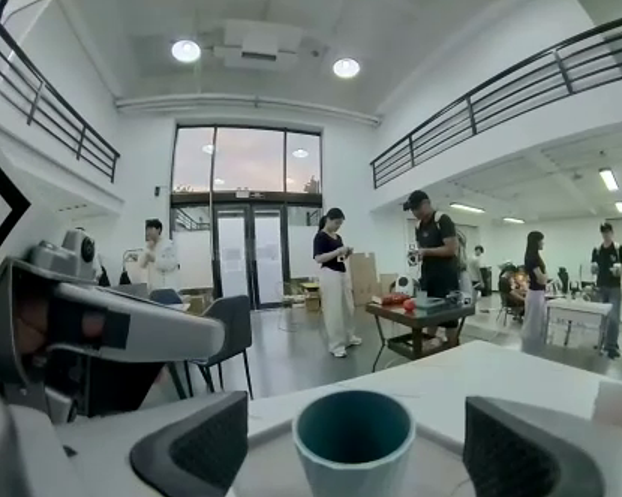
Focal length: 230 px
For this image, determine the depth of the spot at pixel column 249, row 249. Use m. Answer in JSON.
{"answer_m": 5.5}
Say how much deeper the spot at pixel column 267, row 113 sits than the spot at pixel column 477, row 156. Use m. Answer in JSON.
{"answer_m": 2.8}
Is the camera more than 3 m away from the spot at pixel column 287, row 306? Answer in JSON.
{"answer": true}
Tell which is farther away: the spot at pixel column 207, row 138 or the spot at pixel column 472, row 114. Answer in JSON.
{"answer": "spot at pixel column 207, row 138"}
